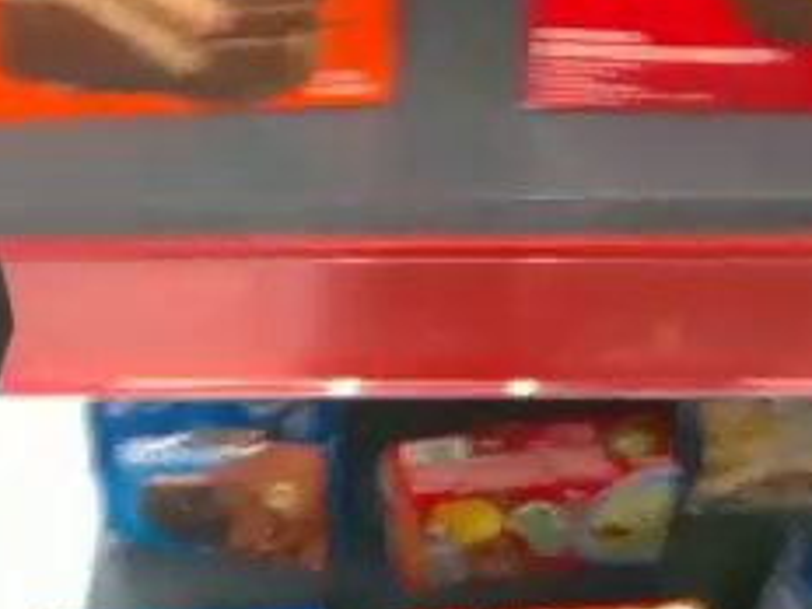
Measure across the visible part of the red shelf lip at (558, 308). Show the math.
Physical span ≈ 3.5 cm
Endpoints: (558, 234), (558, 388)
Span in pixels = 388 - 234 = 154 px
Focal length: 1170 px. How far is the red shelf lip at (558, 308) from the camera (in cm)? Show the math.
Distance = focal length × physical span / span in pixels = 1170 × 3.5 / 154 = 26.6 cm
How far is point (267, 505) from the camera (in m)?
0.567
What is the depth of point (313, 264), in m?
0.252
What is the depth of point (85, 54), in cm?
25.9
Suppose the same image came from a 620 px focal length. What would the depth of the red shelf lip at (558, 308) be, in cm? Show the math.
Distance = focal length × physical span / span in pixels = 620 × 3.5 / 154 = 14.1 cm
